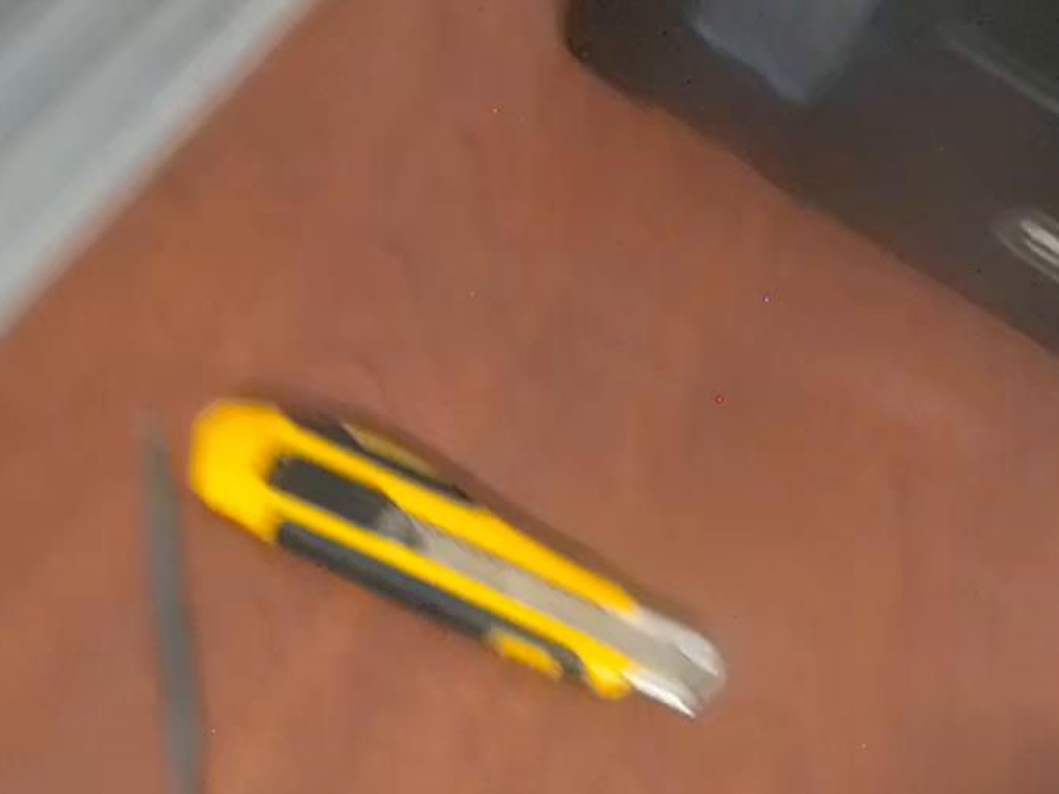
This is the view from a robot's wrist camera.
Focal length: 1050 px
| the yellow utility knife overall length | 0.166 m |
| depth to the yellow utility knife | 0.295 m |
